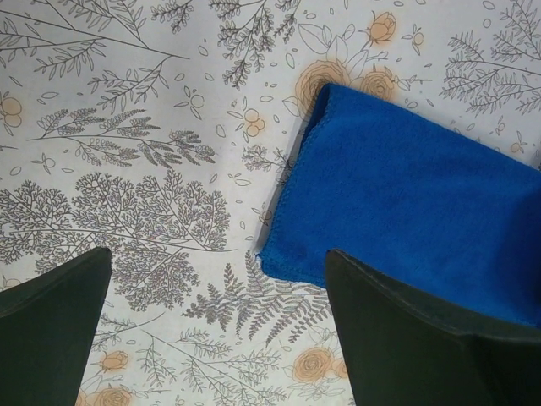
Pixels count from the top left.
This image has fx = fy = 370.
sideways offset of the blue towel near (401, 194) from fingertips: Right 5.5 inches
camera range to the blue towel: 11.1 inches
